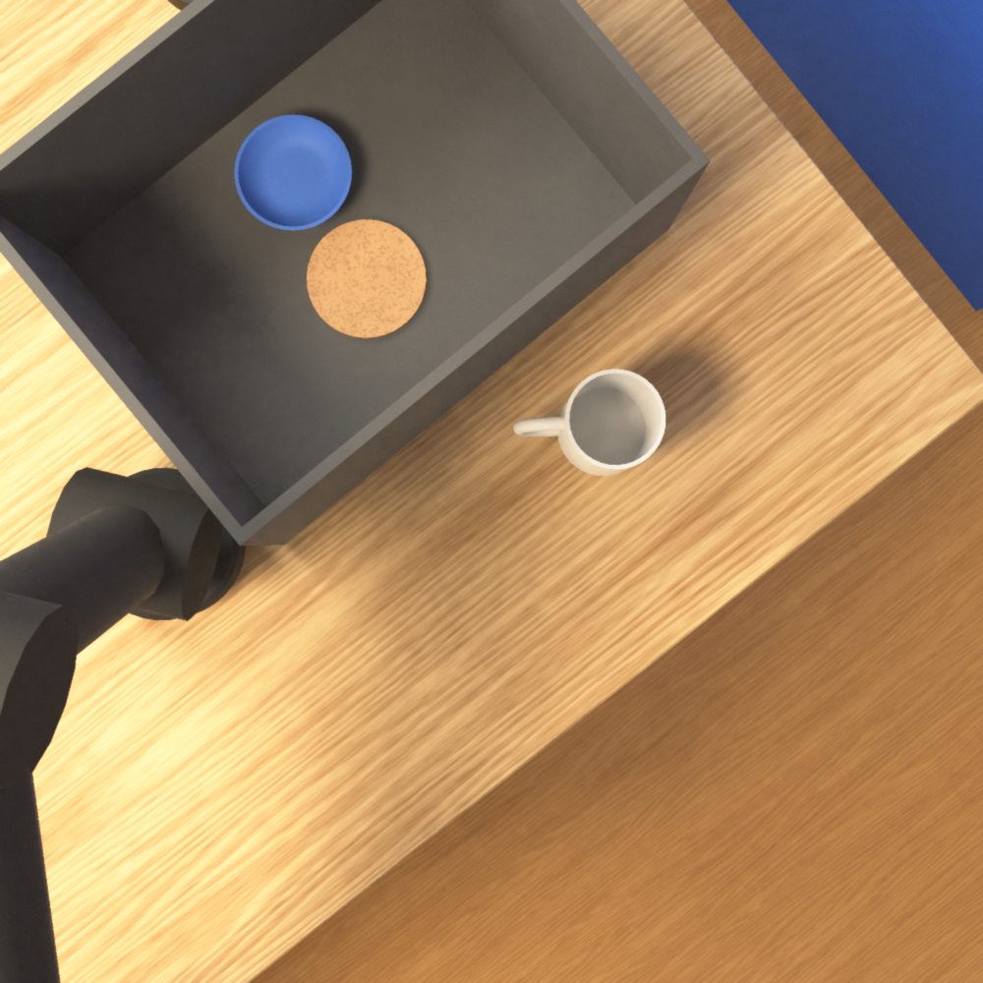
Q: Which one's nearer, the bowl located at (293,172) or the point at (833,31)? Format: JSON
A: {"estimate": "bowl located at (293,172)"}
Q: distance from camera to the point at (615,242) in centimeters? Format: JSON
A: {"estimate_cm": 78.4}
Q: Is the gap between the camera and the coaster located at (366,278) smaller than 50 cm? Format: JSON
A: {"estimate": false}
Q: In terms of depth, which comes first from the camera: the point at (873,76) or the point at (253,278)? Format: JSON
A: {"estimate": "point at (253,278)"}
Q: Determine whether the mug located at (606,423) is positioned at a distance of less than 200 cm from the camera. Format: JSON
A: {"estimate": true}
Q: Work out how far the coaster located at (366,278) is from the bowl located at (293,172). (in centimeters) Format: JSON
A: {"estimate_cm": 10.4}
